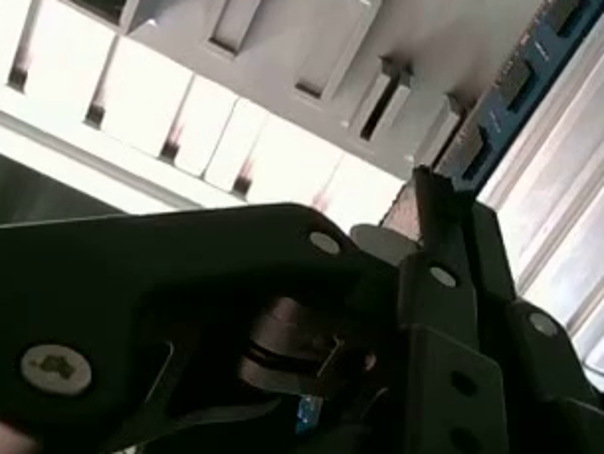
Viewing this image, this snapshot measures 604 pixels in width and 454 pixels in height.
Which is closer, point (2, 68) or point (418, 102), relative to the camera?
point (418, 102)

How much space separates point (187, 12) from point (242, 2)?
0.097 feet

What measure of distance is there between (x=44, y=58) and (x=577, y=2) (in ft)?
0.986

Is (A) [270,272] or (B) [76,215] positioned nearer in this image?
(A) [270,272]

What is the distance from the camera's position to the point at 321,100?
370 mm

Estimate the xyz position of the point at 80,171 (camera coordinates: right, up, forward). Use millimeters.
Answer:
(-113, 28, 421)

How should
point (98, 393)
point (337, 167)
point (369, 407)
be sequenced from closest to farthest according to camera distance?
point (98, 393) < point (369, 407) < point (337, 167)

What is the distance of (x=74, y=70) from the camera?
399 millimetres

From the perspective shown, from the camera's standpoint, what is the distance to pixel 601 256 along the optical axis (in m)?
0.404

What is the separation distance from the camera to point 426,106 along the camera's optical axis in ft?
1.230

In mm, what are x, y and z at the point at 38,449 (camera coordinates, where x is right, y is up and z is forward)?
(-23, -20, 72)

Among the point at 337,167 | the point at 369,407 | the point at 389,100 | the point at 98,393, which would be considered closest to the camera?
the point at 98,393

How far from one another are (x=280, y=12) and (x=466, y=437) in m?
0.304

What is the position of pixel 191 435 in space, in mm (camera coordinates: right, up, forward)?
(-15, -28, 107)

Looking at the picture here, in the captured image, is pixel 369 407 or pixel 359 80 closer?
pixel 369 407

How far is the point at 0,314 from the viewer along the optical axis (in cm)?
8.2

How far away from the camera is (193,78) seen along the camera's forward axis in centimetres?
39.2

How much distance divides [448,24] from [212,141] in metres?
0.130

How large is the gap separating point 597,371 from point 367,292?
0.363m

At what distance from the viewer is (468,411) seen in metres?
0.091

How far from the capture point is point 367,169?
0.400 meters

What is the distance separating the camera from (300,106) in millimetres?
383
